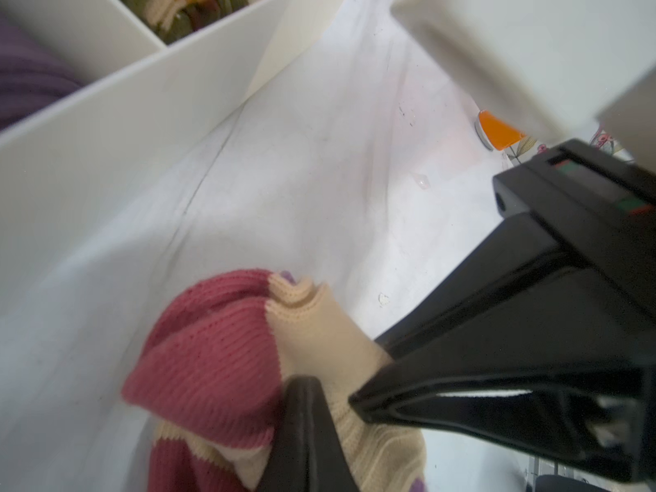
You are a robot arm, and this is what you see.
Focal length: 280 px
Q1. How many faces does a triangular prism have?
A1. A triangular prism has five faces.

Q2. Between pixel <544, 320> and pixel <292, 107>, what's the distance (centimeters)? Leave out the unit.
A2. 18.2

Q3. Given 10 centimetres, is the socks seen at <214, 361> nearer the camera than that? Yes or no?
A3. yes

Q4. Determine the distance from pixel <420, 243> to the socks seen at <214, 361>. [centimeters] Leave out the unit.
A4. 20.4

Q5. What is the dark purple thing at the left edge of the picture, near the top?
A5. It looks like a piece of folded or rolled purple fabric inside a white container.

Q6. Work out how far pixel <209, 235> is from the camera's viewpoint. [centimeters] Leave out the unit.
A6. 12.7

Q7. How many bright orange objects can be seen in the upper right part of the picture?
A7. Just one.

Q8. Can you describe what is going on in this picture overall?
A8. A black gripper is reaching in from the right and touching a bundle of knitted fabric in dark pink and cream, which looks like rolled socks. The surface below is pale, and part of a white container holding more fabric is in the upper left. Other white shapes and a blurry orange item are toward the upper right.

